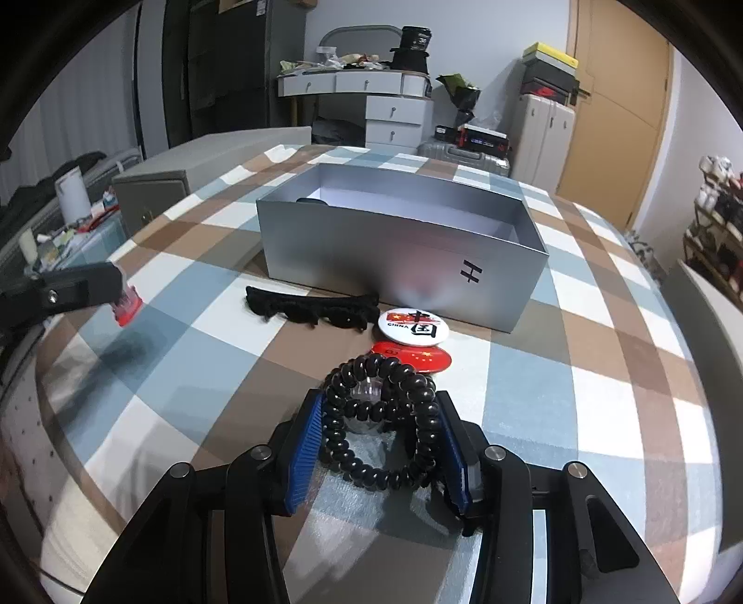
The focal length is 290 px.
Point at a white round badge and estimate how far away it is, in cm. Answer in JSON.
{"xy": [406, 325], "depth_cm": 16.5}
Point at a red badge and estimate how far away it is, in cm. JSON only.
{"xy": [432, 359], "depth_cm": 14.2}
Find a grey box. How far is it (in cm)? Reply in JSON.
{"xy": [447, 248], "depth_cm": 15.3}
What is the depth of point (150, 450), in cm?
10.3
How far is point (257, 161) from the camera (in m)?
0.43
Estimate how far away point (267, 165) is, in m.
0.44
